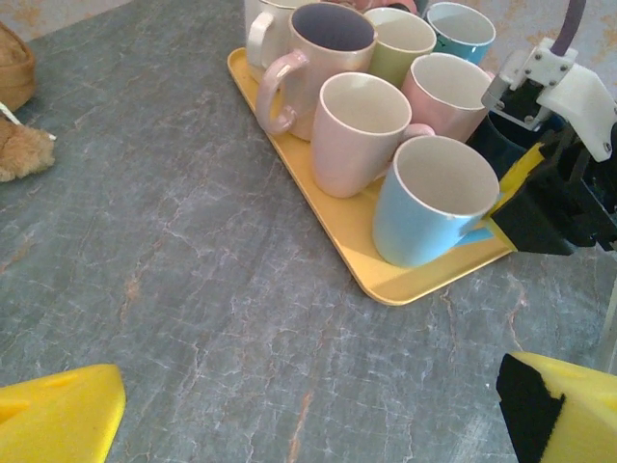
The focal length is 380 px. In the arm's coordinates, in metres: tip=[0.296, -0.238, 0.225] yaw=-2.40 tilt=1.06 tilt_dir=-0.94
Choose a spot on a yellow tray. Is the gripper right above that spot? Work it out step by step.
Yellow tray: at (390, 289)
Going straight down, the gripper lands at: (257, 447)
Error right in the picture ≈ 0.113 m
Error up in the picture ≈ 0.127 m
Picture right, in the arm's axes = (cos(yaw), sin(yaw)) = (cos(-2.40), sin(-2.40)) = (-0.737, -0.675)
Picture up, in the arm's axes = (-sin(yaw), cos(yaw)) = (0.675, -0.737)
Move = error right · picture right + error up · picture up = 0.113 · (-0.737, -0.675) + 0.127 · (0.675, -0.737) = (0.002, -0.170) m
Target = tip + move = (0.296, -0.238) + (0.002, -0.170) = (0.298, -0.408) m
Length of the move = √(0.002² + (-0.170)²) = 0.170 m
Lined up (within 0.02 m)? 0.170 ≥ 0.02, so no
